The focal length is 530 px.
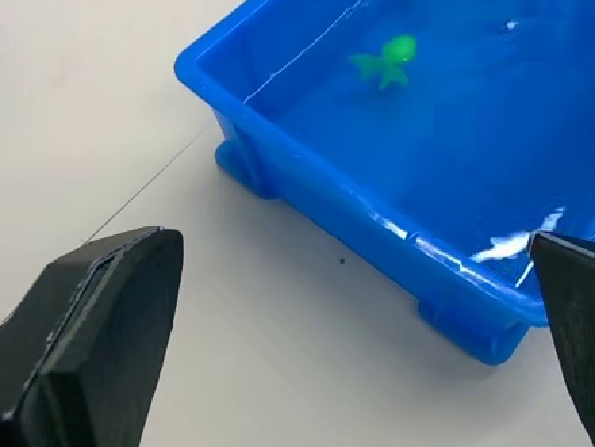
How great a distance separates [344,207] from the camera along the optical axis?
0.653 ft

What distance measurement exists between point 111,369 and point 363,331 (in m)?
0.18

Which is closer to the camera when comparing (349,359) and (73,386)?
(73,386)

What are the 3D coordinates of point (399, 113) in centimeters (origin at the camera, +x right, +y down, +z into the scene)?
(5.3, -5.7, 27.1)

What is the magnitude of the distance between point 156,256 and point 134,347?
0.01 metres

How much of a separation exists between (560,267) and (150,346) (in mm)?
66

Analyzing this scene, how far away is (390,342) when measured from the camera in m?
0.23

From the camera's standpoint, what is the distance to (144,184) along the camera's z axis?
291mm

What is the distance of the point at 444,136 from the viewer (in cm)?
26.1

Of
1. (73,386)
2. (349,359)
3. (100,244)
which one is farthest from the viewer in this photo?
(349,359)

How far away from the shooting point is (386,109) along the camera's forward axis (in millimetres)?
273

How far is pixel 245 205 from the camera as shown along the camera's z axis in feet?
0.88

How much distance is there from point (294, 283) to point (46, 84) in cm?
21.7

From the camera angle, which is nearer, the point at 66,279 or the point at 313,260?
the point at 66,279

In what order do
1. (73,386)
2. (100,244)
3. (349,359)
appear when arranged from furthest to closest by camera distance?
1. (349,359)
2. (100,244)
3. (73,386)

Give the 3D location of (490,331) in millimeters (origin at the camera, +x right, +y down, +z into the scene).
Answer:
(77, 43, 205)

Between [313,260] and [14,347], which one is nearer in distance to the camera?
[14,347]

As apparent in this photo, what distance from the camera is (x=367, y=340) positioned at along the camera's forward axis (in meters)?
0.23

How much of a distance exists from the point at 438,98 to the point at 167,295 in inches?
8.60

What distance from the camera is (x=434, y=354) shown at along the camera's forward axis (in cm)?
22.4

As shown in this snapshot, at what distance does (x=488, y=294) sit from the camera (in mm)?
169

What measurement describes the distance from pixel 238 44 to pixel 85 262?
190 mm

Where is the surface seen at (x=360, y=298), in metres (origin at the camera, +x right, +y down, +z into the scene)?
(0.029, 0.034, 0.242)
